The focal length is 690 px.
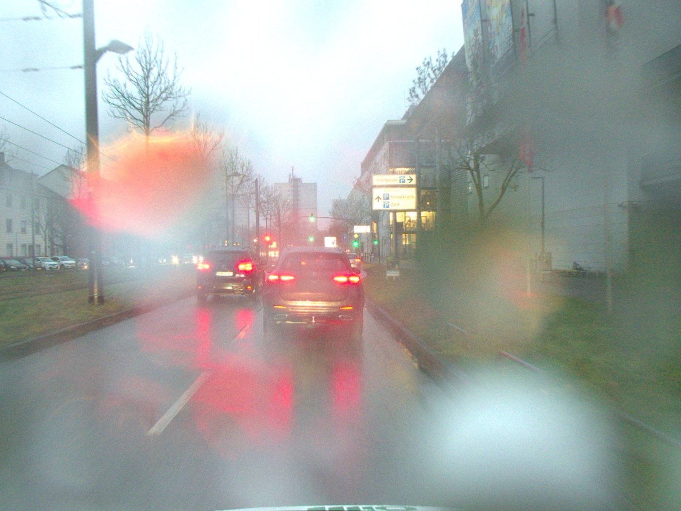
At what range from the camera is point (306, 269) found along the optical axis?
11827 mm

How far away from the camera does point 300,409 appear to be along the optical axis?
11596 millimetres

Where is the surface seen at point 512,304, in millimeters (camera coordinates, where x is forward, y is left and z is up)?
(17341, -4310, -1166)

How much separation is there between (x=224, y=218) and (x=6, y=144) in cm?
2235

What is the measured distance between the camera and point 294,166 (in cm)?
3103

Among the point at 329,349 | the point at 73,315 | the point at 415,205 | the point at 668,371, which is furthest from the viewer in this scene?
the point at 415,205

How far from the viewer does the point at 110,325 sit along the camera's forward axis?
46.7ft

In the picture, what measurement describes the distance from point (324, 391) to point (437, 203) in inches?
807

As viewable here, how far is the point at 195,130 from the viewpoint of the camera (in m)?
36.5

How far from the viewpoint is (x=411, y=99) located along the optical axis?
2253 cm

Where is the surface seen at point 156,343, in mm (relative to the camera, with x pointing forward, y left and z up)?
(11526, 3098, -1418)

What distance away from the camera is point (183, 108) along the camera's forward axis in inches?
948

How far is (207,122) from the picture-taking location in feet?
120

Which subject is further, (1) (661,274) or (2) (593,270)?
(2) (593,270)

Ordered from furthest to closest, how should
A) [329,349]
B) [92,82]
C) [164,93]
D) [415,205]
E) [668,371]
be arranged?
[415,205]
[164,93]
[92,82]
[329,349]
[668,371]

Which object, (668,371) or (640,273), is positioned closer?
(668,371)

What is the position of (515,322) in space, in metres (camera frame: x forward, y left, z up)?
(12.96, -3.28, -1.21)

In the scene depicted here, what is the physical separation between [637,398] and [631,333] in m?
5.10

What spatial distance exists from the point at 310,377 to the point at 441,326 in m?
2.53

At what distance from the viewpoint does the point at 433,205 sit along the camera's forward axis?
102ft

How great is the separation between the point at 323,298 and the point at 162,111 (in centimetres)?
1429

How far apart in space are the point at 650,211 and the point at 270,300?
85.1 feet

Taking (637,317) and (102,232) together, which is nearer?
(637,317)
